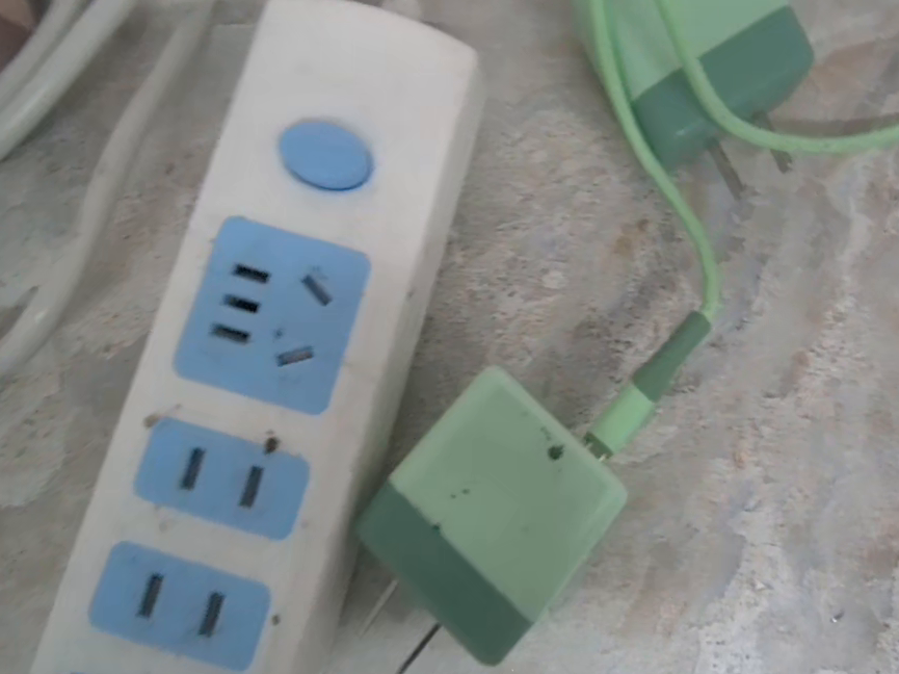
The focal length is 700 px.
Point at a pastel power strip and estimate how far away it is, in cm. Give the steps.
Position in the image: (210, 564)
Endpoints: (111, 438), (351, 522)
Size in pixels = sqrt((351 - 111)**2 + (522 - 438)**2) = 254 px
True size ~ 5.1 cm
Depth = focal length * true size / size in pixels = 700 * 5.1 / 254 = 14.1 cm
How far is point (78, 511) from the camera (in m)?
0.164
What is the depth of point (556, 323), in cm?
17.2
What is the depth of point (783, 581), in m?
0.162
